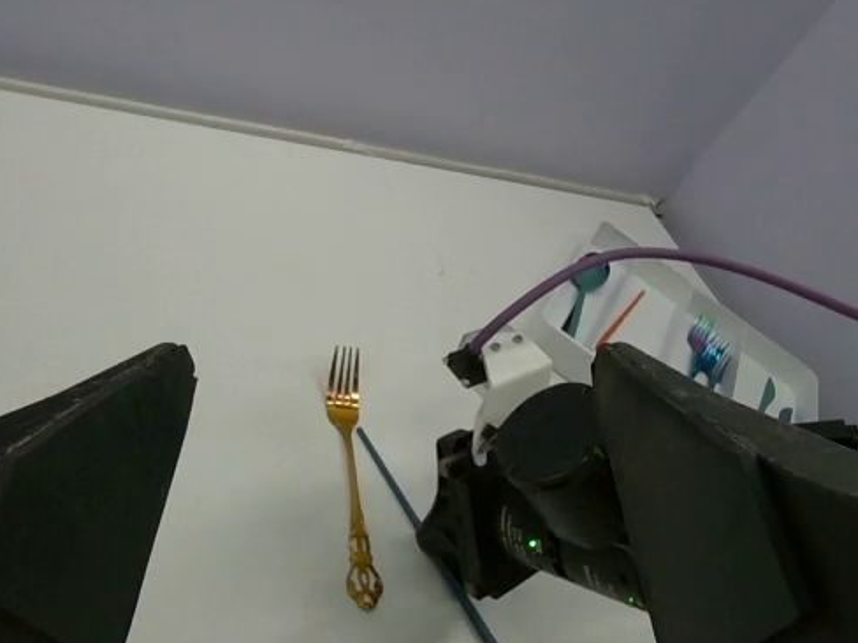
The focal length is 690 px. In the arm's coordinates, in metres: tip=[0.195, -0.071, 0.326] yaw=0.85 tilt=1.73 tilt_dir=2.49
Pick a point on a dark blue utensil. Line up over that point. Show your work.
Dark blue utensil: at (391, 491)
Spot straight below the gripper: below the image
Offset right in the image ~ 0.124 m
Offset up in the image ~ 0.183 m
Image right, in the arm's axes = (cos(yaw), sin(yaw)) = (cos(0.85), sin(0.85)) = (0.660, 0.751)
Image up, in the arm's axes = (-sin(yaw), cos(yaw)) = (-0.751, 0.660)
Move = offset right * image right + offset up * image up = 0.124 * (0.660, 0.751) + 0.183 * (-0.751, 0.660) = (-0.056, 0.214) m
New position = tip + move = (0.195, -0.071) + (-0.056, 0.214) = (0.139, 0.143) m
Distance to move = sqrt((-0.056)**2 + 0.214**2) = 0.221 m
Lined up before moving (within 0.02 m)? 0.221 >= 0.02, so no
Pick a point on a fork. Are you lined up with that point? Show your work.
Fork: at (352, 491)
Spot straight below the gripper: below the image
Offset right in the image ~ 0.093 m
Offset up in the image ~ 0.174 m
Image right, in the arm's axes = (cos(yaw), sin(yaw)) = (cos(0.85), sin(0.85)) = (0.660, 0.751)
Image up, in the arm's axes = (-sin(yaw), cos(yaw)) = (-0.751, 0.660)
Move = offset right * image right + offset up * image up = 0.093 * (0.660, 0.751) + 0.174 * (-0.751, 0.660) = (-0.069, 0.185) m
New position = tip + move = (0.195, -0.071) + (-0.069, 0.185) = (0.126, 0.114) m
Distance to move = sqrt((-0.069)**2 + 0.185**2) = 0.197 m
Lined up (within 0.02 m)? 0.197 >= 0.02, so no
